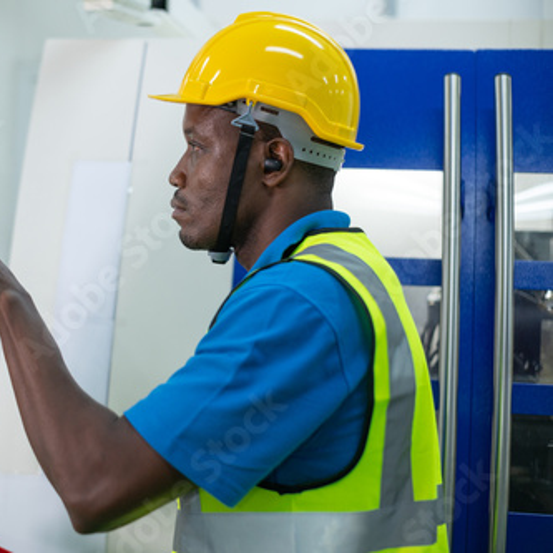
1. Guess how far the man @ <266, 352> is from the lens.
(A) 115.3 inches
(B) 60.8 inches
B
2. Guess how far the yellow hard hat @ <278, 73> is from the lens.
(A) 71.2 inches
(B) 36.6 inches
A
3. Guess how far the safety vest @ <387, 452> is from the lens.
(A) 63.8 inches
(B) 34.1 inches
A
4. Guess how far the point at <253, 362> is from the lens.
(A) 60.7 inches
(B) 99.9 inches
A
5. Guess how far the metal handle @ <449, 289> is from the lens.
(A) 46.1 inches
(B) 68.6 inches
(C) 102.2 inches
C
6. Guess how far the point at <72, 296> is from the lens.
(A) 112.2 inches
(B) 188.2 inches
A
